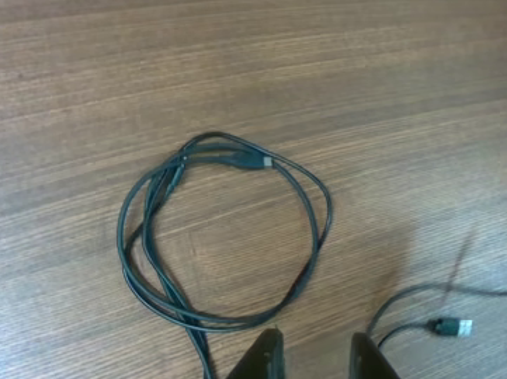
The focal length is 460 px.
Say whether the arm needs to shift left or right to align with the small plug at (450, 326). right
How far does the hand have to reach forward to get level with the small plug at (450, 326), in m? 0.214
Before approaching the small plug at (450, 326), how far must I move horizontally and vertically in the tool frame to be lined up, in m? 0.106 to the right, then 0.190 down
